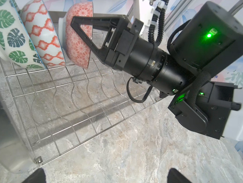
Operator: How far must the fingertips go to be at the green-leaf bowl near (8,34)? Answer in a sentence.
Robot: Distance is 21.3 cm.
